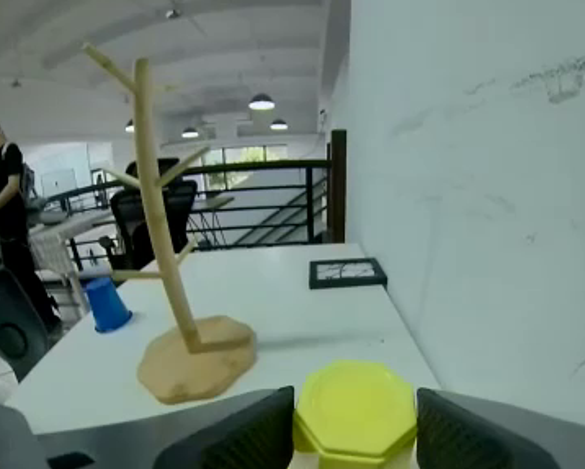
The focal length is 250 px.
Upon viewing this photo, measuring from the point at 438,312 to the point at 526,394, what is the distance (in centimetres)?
14.3

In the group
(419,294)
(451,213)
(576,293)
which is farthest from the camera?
(419,294)

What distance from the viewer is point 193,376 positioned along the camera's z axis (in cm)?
26.4

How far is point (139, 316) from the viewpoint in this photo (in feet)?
1.397

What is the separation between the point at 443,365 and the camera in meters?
0.209

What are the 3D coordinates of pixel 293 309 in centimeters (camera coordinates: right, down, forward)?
(-0.1, 12.3, 40.0)

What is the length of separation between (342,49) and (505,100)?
108.17 inches

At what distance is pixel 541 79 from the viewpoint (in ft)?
0.301

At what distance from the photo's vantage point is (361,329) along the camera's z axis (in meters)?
0.325

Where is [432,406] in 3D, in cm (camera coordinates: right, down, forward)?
(4.5, 5.7, 6.1)

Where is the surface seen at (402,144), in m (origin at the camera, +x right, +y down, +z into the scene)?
(0.166, -0.147, 0.358)

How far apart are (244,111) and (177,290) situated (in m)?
4.839

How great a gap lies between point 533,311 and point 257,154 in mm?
4784

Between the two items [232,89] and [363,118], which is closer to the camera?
[363,118]

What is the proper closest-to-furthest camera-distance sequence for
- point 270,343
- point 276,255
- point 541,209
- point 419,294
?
point 541,209 < point 419,294 < point 270,343 < point 276,255

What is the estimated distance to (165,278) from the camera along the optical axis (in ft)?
0.907

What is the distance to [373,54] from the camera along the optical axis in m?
0.532

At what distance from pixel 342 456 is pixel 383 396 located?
0.096 ft

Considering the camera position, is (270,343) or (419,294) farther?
(270,343)

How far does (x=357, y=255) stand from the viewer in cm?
60.8

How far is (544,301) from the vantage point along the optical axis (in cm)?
9.2

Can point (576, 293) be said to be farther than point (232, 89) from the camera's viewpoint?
No

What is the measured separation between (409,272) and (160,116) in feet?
18.649
